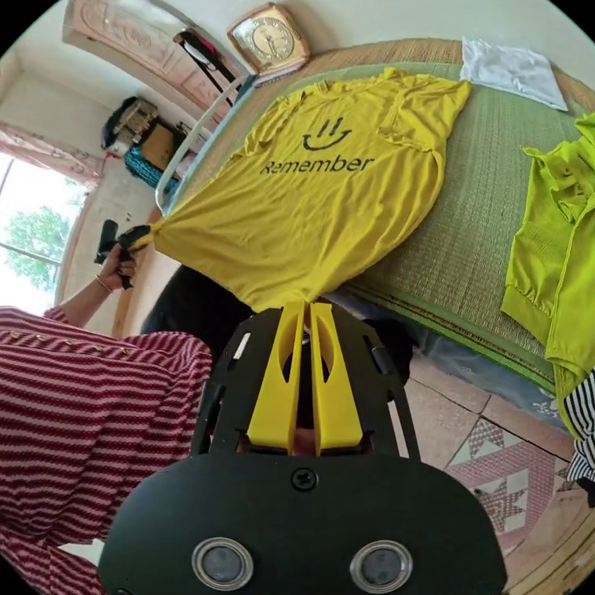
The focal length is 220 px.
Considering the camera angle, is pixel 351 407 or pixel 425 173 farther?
pixel 425 173

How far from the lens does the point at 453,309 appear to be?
228 millimetres

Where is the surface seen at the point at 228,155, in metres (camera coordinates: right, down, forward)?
(-0.258, -0.525, 0.699)

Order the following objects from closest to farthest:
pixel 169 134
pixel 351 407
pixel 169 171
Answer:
pixel 351 407
pixel 169 171
pixel 169 134

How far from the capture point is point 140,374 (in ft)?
0.92

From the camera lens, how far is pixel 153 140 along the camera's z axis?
5.122 ft

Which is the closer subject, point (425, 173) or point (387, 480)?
point (387, 480)

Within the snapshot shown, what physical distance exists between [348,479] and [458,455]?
864mm

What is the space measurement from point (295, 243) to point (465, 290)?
0.907 ft

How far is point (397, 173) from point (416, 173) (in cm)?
3.2

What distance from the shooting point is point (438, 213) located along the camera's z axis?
270mm

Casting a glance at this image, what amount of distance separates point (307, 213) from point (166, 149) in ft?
7.59

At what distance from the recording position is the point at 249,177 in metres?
0.54

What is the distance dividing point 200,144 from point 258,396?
8.256 ft

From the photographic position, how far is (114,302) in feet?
7.82

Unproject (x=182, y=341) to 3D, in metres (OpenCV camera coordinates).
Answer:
(-0.215, 0.080, 0.374)

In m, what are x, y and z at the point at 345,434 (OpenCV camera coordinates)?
(0.014, 0.041, 0.057)

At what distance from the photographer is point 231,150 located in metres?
0.70

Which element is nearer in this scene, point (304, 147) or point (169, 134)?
point (304, 147)

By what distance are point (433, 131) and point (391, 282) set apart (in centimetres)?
30.8

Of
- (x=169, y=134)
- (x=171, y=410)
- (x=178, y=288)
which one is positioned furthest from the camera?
(x=169, y=134)

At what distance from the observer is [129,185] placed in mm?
2028

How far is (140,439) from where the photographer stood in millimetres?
207
